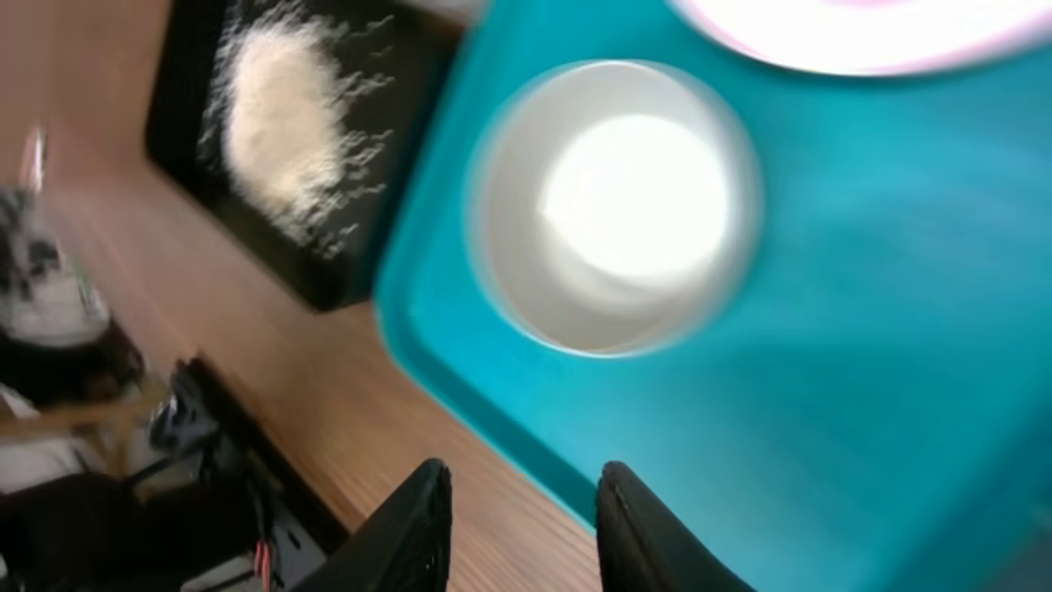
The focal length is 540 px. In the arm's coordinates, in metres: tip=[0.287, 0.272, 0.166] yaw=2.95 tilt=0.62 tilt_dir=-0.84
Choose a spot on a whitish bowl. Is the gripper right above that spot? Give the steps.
Whitish bowl: at (617, 208)
Spot straight below the gripper: (710, 348)
Gap right in the picture: about -0.044 m
Gap up in the picture: about 0.065 m
Picture right, in the arm's axes = (cos(yaw), sin(yaw)) = (cos(2.95), sin(2.95)) = (-0.982, 0.190)
Picture up, in the arm's axes = (-sin(yaw), cos(yaw)) = (-0.190, -0.982)
Move = gap right * picture right + gap up * picture up = -0.044 * (-0.982, 0.190) + 0.065 * (-0.190, -0.982) = (0.031, -0.072) m
Target = tip + move = (0.287, 0.272) + (0.031, -0.072) = (0.318, 0.200) m
Length of the move = sqrt(0.031^2 + (-0.072)^2) = 0.078 m
Lined up (within 0.02 m)? 0.078 >= 0.02, so no
